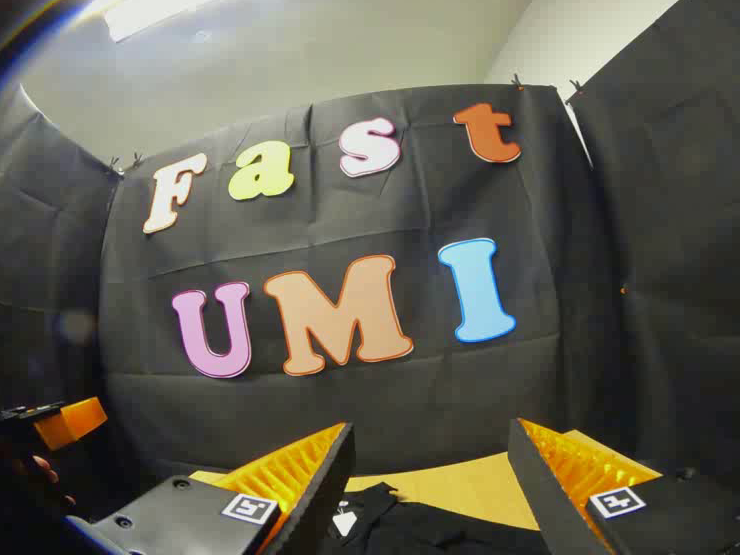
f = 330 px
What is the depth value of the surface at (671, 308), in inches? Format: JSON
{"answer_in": 28.3}
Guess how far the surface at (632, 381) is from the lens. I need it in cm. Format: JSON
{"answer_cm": 82.4}
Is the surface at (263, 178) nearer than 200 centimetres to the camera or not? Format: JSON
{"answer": true}
